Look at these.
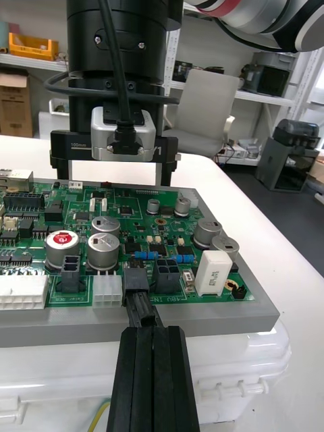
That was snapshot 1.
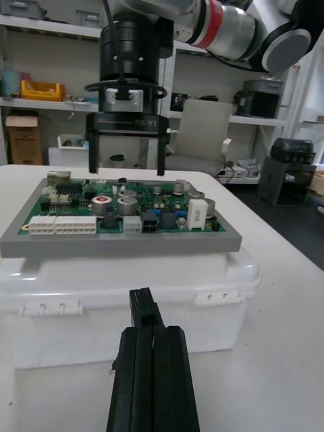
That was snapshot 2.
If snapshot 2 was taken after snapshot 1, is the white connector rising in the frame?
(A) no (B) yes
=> (B)
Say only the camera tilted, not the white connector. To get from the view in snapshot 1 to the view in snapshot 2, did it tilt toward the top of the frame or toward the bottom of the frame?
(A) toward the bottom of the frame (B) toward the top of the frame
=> (A)
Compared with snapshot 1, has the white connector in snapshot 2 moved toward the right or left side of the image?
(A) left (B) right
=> (A)
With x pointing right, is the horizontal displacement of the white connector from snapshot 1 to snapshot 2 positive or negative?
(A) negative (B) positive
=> (A)
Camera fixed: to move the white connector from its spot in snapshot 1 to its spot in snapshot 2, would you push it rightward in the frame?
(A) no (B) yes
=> (A)
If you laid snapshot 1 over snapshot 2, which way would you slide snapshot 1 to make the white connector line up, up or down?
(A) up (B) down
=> (A)
